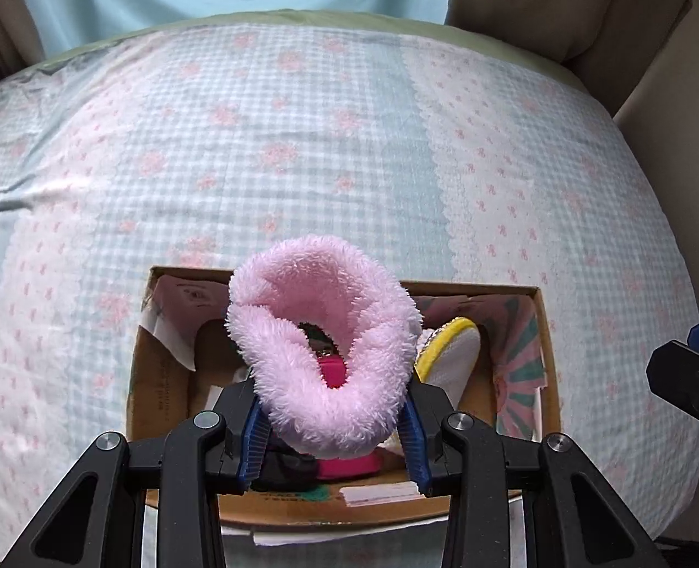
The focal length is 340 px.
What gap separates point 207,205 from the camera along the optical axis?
0.355 m

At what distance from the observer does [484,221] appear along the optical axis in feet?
1.293

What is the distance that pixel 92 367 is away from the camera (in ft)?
0.897

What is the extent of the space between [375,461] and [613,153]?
2.303 feet

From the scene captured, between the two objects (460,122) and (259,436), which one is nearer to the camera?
(259,436)

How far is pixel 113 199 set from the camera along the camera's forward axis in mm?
341

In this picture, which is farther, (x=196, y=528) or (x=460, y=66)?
(x=460, y=66)

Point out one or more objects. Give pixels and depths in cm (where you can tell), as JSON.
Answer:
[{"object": "pink fluffy band", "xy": [320, 342]}, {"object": "open cardboard box", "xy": [158, 375], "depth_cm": 22.1}, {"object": "bed", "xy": [278, 154], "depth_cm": 39.0}]

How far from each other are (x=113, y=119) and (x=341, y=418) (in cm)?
55.4

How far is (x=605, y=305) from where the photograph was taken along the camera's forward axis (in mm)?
373

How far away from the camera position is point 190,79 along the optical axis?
1.404 feet

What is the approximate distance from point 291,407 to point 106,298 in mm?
331

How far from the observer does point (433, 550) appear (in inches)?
9.85

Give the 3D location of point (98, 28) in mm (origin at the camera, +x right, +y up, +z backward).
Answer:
(-761, 775, -589)

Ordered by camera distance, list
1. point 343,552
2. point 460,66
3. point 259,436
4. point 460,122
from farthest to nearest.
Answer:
point 460,66 > point 460,122 > point 343,552 > point 259,436

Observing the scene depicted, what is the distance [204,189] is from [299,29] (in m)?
0.389

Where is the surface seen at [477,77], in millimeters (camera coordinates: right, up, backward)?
(236, 369, -501)

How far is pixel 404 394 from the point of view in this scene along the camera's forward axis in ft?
0.318
